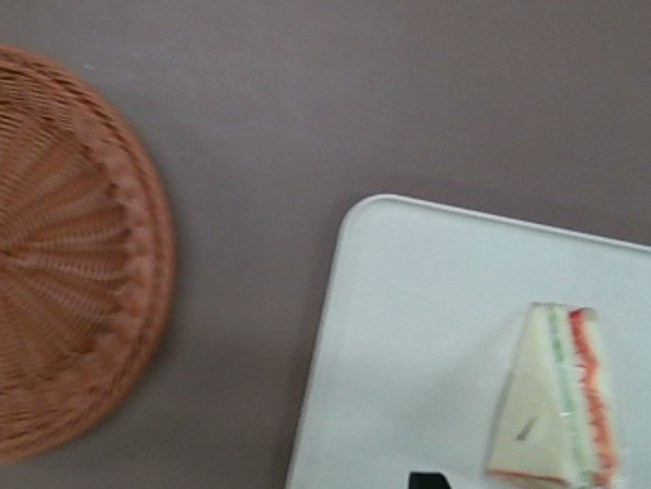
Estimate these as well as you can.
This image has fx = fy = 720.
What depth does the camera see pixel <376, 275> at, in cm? 55.4
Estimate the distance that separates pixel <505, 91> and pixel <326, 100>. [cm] 13.6
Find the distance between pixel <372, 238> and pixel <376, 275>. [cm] 2.8
